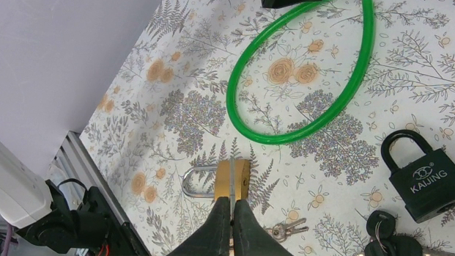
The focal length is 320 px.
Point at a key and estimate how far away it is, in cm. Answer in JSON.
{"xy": [382, 221], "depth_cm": 30.7}
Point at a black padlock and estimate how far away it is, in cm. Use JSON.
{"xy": [431, 184], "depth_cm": 27.7}
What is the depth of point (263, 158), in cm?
41.7
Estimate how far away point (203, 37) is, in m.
0.55
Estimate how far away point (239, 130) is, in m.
0.44
